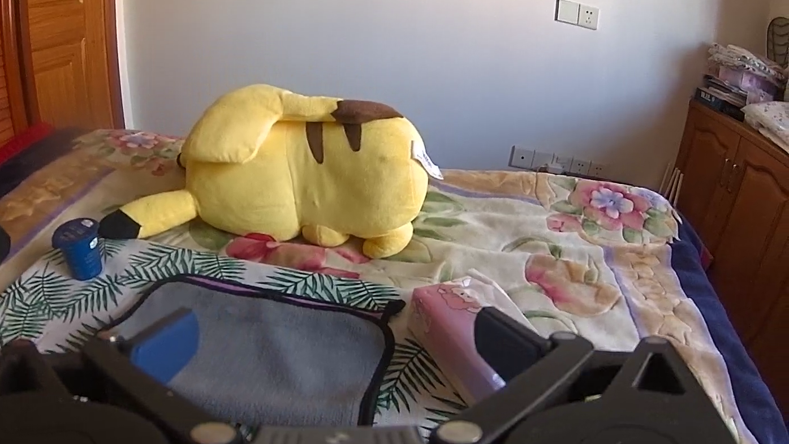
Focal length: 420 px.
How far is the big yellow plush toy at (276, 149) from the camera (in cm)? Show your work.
Real span: about 22.3 cm
Opposite edges: (269, 235), (281, 89)
Span in pixels = sqrt((281 - 269)^2 + (235 - 89)^2) = 146 px
Distance = focal length * real span / span in pixels = 420 * 22.3 / 146 = 64.2 cm
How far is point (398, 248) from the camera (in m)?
0.632
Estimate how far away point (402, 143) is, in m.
0.590
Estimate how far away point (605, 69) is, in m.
1.281
